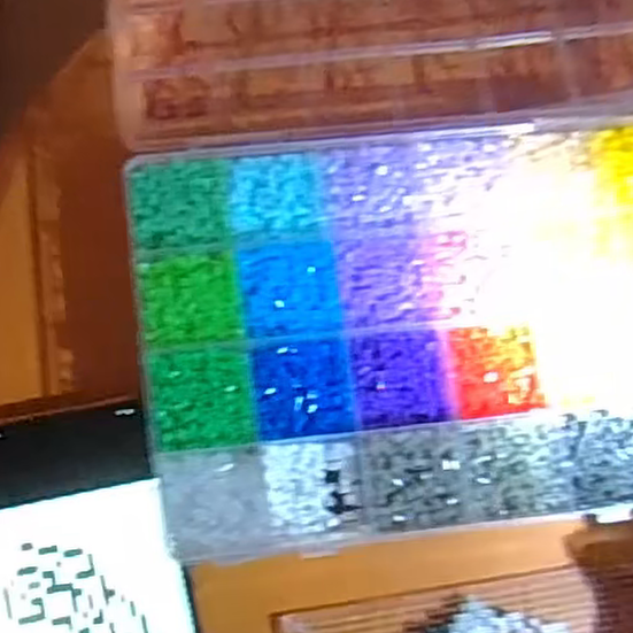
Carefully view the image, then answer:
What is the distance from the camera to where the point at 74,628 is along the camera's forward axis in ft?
0.77

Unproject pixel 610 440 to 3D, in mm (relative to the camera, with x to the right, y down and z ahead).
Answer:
(92, 40, 267)

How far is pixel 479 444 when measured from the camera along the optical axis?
0.857 feet

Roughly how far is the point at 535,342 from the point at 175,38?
0.16 metres

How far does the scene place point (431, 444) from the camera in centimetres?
25.8

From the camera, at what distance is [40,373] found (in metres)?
0.27

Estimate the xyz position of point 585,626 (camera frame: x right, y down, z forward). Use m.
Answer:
(0.088, 0.101, 0.268)

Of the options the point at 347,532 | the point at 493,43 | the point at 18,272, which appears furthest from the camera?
the point at 493,43

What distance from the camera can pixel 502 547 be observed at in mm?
279

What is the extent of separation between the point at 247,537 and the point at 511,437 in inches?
3.50

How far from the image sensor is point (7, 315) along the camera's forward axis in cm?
27.5

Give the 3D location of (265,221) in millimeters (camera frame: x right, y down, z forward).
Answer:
(-17, -30, 274)

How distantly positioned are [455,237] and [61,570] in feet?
0.54

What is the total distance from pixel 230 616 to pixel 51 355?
10.5cm

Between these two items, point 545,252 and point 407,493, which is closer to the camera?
point 407,493

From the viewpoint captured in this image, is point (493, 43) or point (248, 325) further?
point (493, 43)

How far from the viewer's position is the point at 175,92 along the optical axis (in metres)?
0.29

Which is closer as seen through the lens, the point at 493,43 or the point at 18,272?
the point at 18,272

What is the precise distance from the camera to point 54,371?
0.27 metres

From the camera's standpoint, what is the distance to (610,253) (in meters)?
0.29

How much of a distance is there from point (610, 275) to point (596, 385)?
0.04m

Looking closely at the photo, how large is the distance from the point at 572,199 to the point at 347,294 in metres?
0.08

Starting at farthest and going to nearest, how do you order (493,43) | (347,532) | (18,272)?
(493,43), (18,272), (347,532)
